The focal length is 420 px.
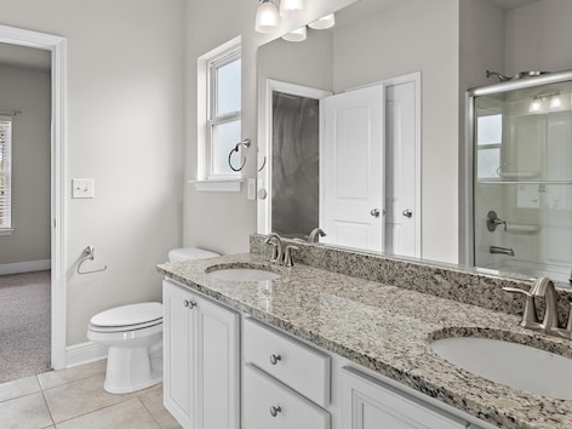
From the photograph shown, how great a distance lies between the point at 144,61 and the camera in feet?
9.49

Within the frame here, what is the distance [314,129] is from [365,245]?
1.86 ft

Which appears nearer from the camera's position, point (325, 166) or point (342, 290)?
point (342, 290)

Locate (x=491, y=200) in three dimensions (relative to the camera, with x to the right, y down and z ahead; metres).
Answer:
(0.61, -0.04, 1.23)

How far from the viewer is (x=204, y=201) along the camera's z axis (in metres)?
2.88

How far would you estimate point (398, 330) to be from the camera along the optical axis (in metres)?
1.06

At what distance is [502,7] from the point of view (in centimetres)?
116

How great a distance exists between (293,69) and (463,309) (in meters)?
1.34

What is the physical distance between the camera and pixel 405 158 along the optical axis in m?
1.44

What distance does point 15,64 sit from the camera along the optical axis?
5.14 meters

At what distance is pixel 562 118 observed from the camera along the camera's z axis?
105 cm

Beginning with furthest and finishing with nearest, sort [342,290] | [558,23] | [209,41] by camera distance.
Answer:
[209,41] > [342,290] > [558,23]

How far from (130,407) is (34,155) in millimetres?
4431

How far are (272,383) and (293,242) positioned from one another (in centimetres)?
85

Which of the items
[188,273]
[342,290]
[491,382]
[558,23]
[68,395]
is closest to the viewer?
[491,382]

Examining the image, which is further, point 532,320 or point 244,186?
point 244,186

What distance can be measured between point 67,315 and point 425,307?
233cm

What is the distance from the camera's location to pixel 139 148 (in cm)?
292

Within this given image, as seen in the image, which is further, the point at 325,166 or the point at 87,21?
the point at 87,21

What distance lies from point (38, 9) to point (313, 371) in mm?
2663

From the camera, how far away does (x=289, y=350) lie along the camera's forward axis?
117cm

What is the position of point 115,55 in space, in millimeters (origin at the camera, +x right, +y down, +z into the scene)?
(-1141, -1070, 2767)

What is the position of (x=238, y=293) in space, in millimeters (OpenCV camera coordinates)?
(-163, 269, 1433)
